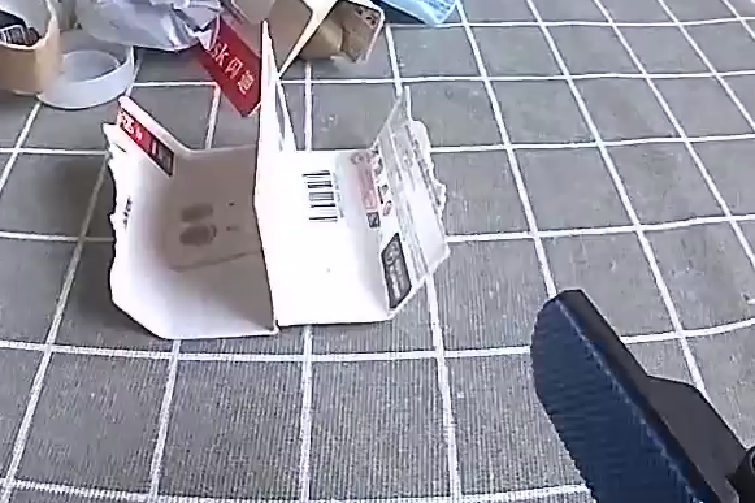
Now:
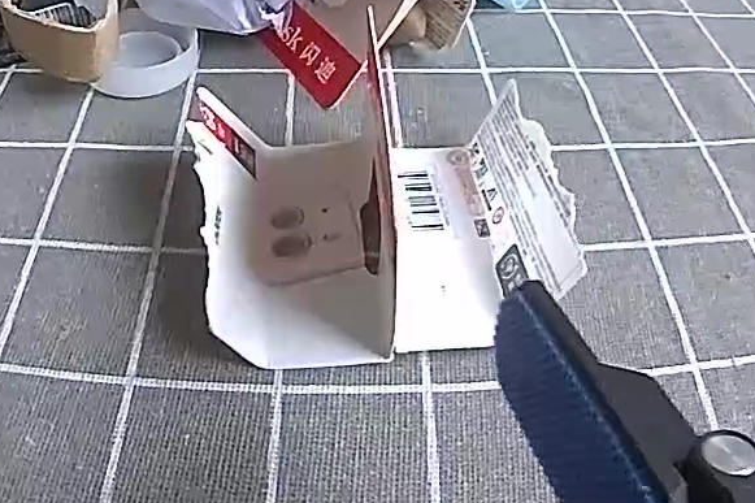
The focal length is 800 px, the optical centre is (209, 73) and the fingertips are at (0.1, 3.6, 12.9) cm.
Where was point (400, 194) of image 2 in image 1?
[298, 190]
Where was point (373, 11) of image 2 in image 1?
[276, 27]
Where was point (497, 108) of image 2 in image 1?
[394, 112]
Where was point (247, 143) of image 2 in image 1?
[166, 146]
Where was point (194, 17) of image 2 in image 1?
[129, 36]
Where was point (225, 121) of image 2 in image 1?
[145, 126]
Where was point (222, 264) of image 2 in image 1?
[130, 249]
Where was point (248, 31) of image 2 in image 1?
[180, 48]
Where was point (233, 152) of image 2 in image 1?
[149, 153]
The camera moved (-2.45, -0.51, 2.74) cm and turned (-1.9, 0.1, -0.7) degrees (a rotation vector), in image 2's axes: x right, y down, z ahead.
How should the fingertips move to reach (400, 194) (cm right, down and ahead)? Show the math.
Match in image 1: (298, 190)
Lens distortion: small
Without the rotation = (298, 190) rotated by (1.9, -0.1, 0.7) degrees = (295, 164)
Parallax in x = 295 - 400 = -105 px
Pixels from centre = 295 - 209 = 86 px
Depth = (focal length * move right - pixels from centre * move ahead) / parallax = (800 * (-2.45) - 86 * 2.74) / (-105) = (-1960 - 235.64) / (-105) = -2195.64 / (-105) = 20.9 cm
Right of the camera: about 5.2 cm
Down from the camera: about 3.3 cm
From the fingertips = (right, down, depth) - fingertips = (5.2, 3.3, 20.9) - (0.1, 3.6, 12.9) = (5.1, -0.3, 8.0) cm
If I closed now, would that point be between the fingertips? no
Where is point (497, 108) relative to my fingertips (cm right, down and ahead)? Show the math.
Match in image 1: (394, 112)
Lens distortion: too large to triangulate
Depth: about 22.2 cm
Right of the camera: about 8.4 cm
Down from the camera: about 1.0 cm
From the fingertips = (right, down, depth) - fingertips = (8.4, 1.0, 22.2) - (0.1, 3.6, 12.9) = (8.3, -2.6, 9.3) cm
If I closed now, would that point be between the fingertips? no
